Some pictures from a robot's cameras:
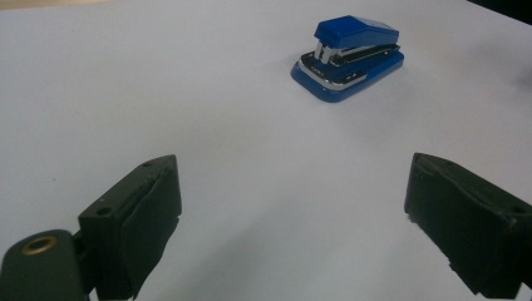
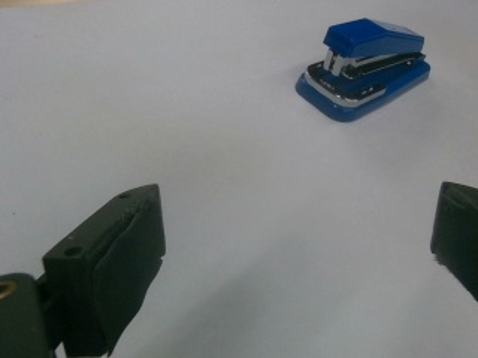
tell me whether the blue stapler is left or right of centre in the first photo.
right

